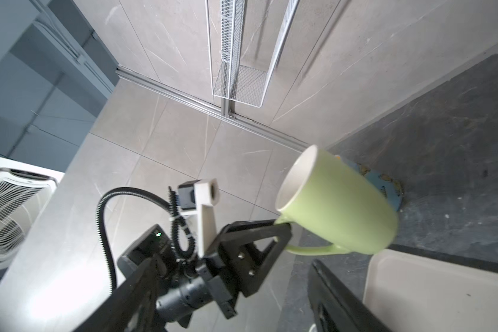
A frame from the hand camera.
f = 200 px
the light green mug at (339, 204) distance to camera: 19 centimeters
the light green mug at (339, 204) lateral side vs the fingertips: right
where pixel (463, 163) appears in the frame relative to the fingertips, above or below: above
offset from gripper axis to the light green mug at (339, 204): 11 centimeters to the right; 4 centimeters down
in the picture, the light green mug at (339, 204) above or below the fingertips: above
